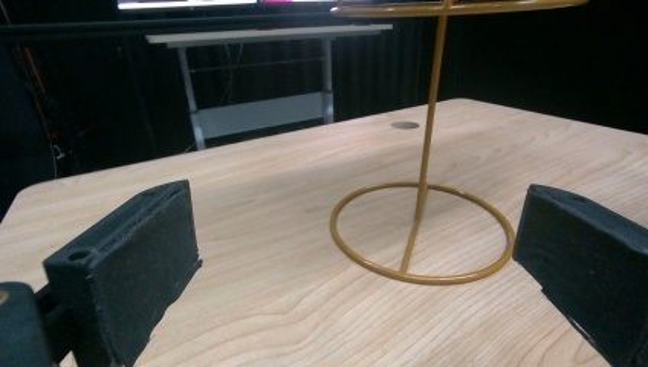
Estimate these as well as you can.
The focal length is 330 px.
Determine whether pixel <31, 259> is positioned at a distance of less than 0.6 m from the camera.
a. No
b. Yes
b.
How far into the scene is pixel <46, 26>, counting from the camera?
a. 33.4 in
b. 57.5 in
a.
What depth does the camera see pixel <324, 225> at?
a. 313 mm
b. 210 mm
a.
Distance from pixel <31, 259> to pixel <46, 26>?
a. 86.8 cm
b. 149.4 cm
a.
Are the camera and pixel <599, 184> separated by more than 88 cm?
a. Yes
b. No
b.
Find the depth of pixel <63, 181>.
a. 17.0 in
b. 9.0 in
a.
